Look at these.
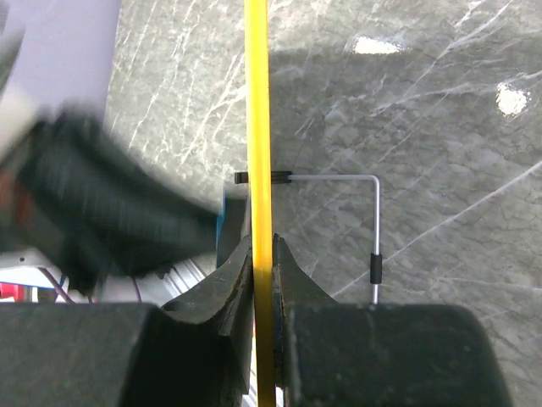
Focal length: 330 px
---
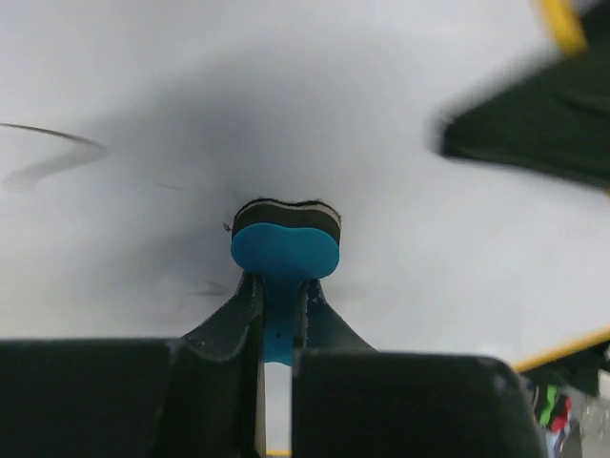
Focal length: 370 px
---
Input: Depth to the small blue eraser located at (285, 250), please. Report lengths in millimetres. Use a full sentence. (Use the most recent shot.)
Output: In camera coordinates, the small blue eraser located at (285, 250) has a depth of 124 millimeters.
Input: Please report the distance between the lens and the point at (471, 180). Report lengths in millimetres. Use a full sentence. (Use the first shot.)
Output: The point at (471, 180) has a depth from the camera of 248 millimeters.
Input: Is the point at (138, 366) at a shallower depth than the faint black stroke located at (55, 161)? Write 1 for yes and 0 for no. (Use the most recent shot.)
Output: 1
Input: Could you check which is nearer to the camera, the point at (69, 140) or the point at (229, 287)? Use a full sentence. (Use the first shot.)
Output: Between the point at (229, 287) and the point at (69, 140), the nearer to the camera turns out to be the point at (229, 287).
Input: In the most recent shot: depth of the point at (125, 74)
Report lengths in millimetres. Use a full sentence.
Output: The depth of the point at (125, 74) is 91 millimeters.
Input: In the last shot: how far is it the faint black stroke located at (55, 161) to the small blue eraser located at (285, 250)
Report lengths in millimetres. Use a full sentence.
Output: The estimated distance from the small blue eraser located at (285, 250) to the faint black stroke located at (55, 161) is 70 millimeters.
